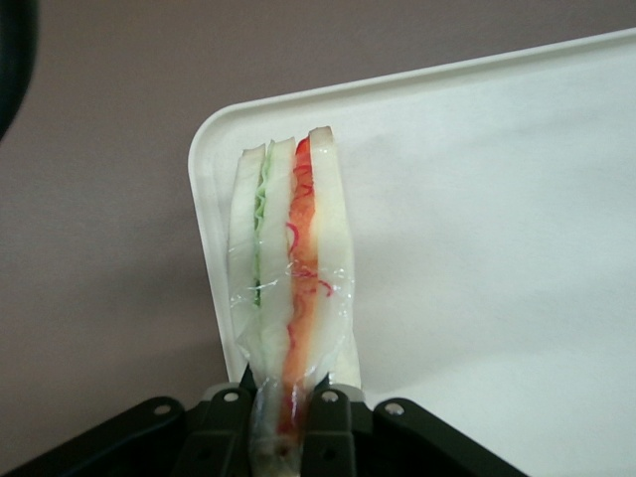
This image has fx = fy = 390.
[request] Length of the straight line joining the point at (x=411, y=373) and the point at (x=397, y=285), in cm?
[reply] 5.4
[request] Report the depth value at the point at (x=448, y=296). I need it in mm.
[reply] 224
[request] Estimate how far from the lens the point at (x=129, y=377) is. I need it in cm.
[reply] 25.0
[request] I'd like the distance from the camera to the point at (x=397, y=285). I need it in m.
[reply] 0.225
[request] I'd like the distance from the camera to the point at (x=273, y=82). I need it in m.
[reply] 0.222
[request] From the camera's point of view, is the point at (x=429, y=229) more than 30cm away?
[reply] no
